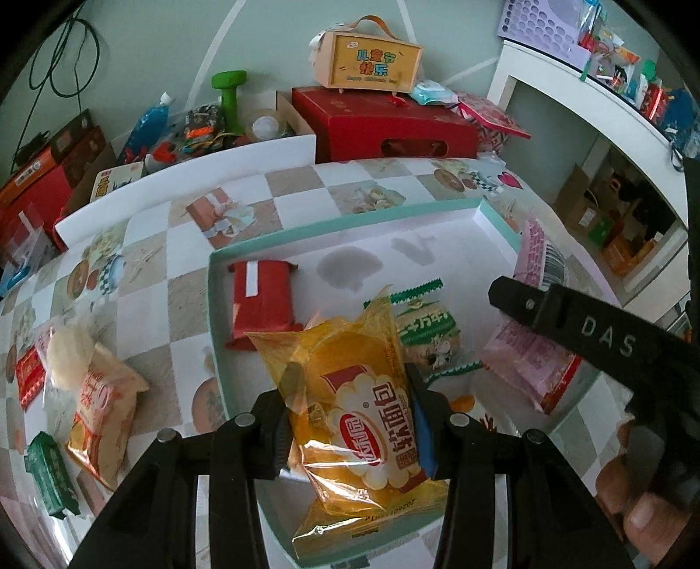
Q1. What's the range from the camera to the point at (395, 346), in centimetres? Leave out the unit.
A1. 11.1

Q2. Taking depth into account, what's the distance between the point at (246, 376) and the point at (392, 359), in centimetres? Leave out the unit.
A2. 11.6

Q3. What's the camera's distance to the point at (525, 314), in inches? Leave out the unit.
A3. 4.4

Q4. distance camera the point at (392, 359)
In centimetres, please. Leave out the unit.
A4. 10.6

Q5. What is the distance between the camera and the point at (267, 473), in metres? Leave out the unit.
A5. 0.066

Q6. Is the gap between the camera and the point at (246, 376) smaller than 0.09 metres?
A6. no

